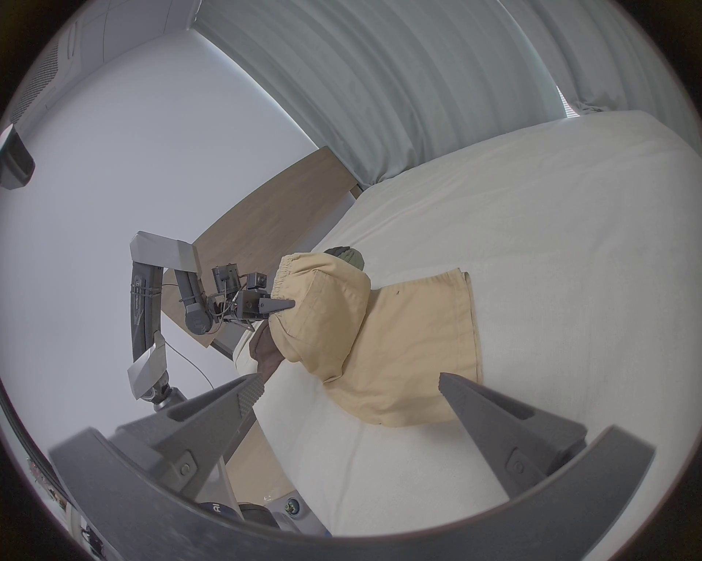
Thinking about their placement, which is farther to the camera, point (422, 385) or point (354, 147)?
point (354, 147)

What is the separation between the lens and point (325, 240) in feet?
3.382

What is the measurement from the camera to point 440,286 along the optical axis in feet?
1.031

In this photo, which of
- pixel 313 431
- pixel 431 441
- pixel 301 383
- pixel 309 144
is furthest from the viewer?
pixel 309 144

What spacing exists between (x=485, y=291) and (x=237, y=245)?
3.408 ft

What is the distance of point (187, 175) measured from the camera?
771mm

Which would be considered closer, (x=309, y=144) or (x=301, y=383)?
(x=301, y=383)

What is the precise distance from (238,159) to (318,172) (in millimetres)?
538

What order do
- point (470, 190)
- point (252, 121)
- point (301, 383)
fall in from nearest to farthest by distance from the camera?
1. point (301, 383)
2. point (470, 190)
3. point (252, 121)

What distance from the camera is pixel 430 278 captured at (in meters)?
0.335

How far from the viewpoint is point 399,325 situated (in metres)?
0.332

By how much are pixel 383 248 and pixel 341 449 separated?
504 mm

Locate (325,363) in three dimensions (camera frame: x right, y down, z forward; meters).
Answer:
(-0.041, 0.137, 0.302)

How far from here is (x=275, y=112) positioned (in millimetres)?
1084

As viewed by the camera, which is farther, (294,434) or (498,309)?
(294,434)

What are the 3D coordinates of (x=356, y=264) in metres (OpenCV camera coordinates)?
(0.019, -0.049, 0.564)

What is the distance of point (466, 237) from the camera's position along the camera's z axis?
36.3cm

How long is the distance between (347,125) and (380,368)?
4.763 ft

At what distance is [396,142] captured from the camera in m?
1.027

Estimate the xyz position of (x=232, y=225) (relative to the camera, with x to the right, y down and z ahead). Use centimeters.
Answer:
(-62.0, -29.6, 88.2)

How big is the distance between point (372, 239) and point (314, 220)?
644 millimetres

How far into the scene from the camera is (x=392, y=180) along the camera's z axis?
1.162 metres

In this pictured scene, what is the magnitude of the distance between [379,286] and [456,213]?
0.285 meters
